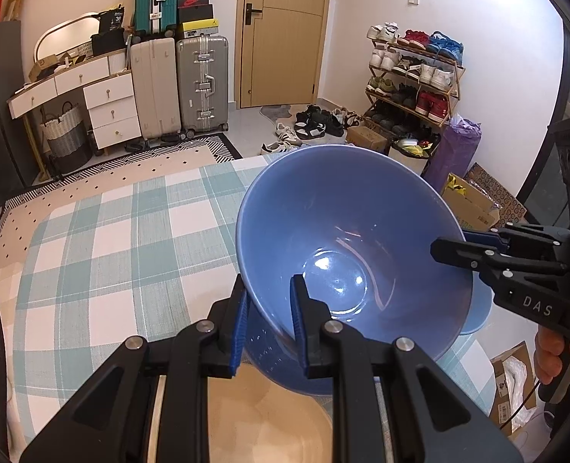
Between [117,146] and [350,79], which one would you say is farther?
[350,79]

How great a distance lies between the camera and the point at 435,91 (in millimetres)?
1281

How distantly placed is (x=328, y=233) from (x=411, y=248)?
8.9cm

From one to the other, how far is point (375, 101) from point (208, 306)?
2.34 metres

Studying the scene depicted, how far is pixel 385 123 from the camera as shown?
178.5 cm

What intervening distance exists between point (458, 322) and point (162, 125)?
2.19 metres

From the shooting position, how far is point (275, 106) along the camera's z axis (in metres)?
2.65

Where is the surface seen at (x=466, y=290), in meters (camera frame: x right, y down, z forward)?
(0.153, 0.052, 0.150)

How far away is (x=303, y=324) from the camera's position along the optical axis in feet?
0.29

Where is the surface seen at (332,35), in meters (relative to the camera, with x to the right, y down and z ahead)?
(0.655, -2.465, 2.181)

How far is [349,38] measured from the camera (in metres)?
1.98

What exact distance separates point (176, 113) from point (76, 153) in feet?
3.37

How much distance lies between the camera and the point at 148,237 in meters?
0.44

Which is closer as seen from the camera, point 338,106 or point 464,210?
point 464,210

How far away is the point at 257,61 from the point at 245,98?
49.8 centimetres

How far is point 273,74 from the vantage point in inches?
93.15

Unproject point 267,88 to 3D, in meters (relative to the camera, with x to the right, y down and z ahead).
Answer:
(-0.197, -1.722, 2.470)

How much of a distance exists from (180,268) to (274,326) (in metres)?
0.35

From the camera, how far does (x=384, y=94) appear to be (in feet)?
5.49

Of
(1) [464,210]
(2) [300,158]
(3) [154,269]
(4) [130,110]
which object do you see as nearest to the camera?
(2) [300,158]

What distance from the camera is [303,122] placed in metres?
2.14

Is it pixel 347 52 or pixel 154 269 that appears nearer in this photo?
pixel 154 269

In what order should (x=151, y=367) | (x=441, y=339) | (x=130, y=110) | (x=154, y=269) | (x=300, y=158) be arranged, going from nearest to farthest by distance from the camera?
(x=151, y=367)
(x=441, y=339)
(x=300, y=158)
(x=154, y=269)
(x=130, y=110)
